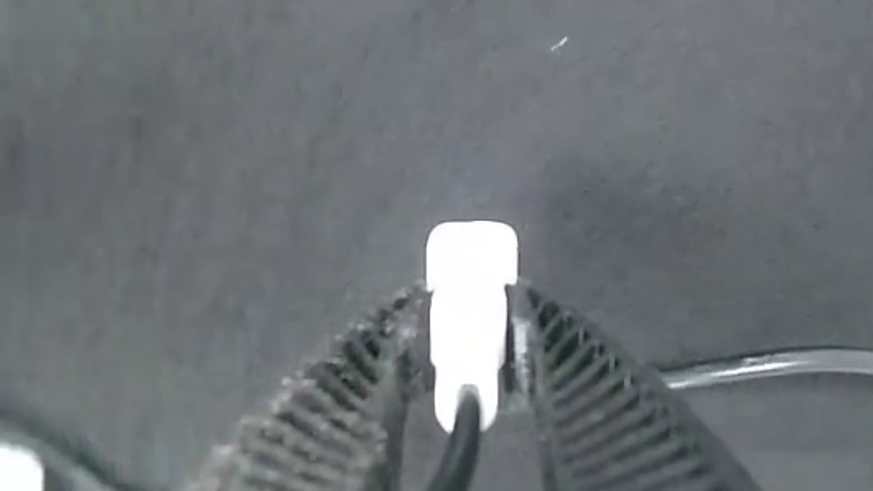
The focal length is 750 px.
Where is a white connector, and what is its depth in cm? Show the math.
Position in the image: (470, 254)
Opposite edges: (470, 223), (478, 397)
Span in pixels = √((478 − 470)² + (397 − 223)²) = 174 px
Real span ≈ 3.0 cm
Distance from the camera = focal length × real span / span in pixels = 750 × 3.0 / 174 = 12.9 cm
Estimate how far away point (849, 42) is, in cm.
15.7
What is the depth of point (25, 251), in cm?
15.1
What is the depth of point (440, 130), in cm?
15.3
